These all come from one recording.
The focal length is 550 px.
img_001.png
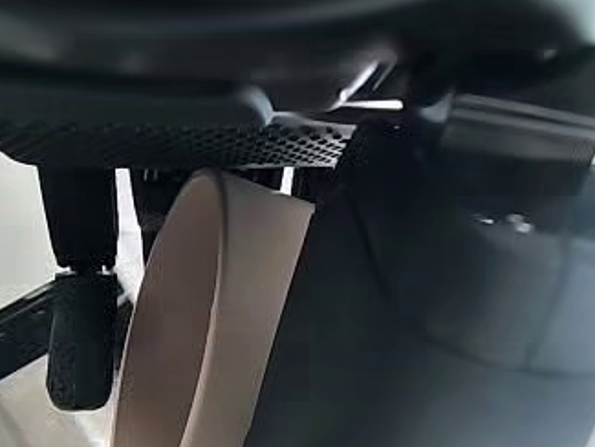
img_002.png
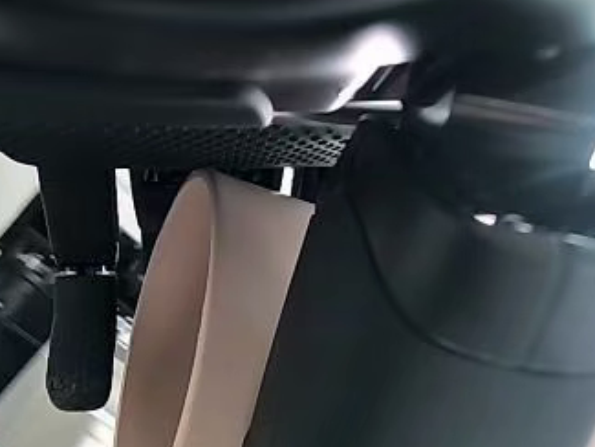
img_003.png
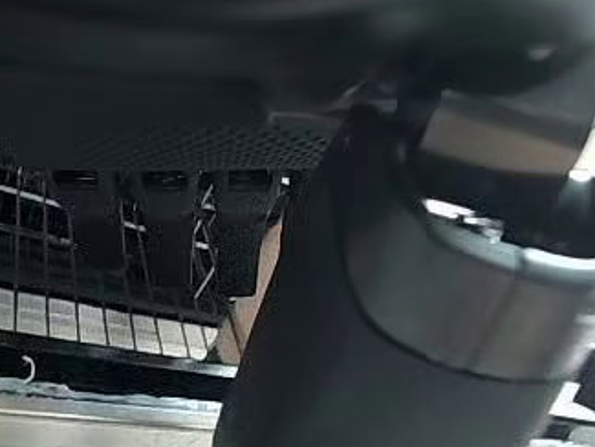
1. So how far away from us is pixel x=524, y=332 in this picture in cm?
Somewhere near 6.4 cm.
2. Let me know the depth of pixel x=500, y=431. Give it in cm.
Around 6.8 cm.
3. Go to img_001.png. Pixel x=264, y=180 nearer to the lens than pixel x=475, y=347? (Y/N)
N.
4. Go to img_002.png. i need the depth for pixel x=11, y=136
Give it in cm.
Its depth is about 9.2 cm.
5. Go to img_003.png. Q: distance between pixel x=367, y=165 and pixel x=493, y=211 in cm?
Estimated: 1.6 cm.
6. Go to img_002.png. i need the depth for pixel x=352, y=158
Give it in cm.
Around 7.0 cm.
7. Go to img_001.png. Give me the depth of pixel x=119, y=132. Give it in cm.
Around 8.1 cm.
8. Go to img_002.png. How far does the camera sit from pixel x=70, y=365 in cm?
Somewhere near 13.6 cm.
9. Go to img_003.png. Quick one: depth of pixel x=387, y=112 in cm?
It's roughly 6.4 cm from the lens.
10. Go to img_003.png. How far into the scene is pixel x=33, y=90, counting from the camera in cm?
Its depth is about 6.0 cm.
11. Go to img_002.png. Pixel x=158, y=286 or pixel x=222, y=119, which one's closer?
pixel x=222, y=119
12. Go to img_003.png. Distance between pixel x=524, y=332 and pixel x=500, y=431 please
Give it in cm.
approx 1.4 cm
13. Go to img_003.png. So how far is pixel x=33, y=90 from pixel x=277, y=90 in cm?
Somewhere around 2.7 cm.
